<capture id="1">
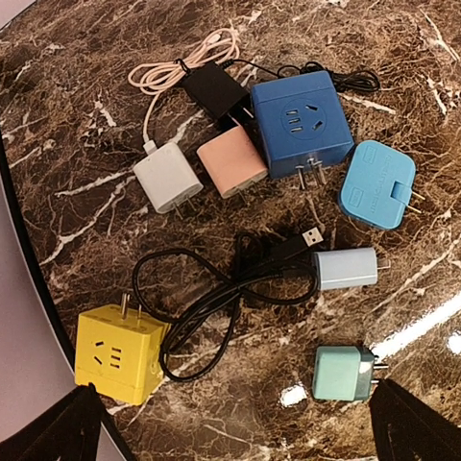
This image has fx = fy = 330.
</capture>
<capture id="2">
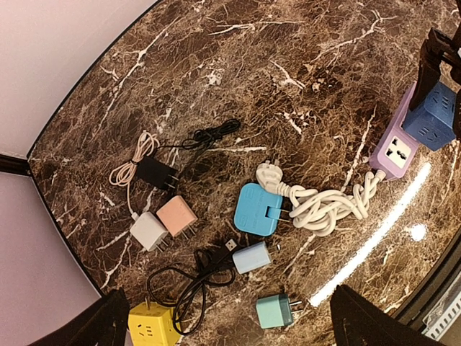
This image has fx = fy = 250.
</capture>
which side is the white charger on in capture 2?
left

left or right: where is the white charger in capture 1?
right

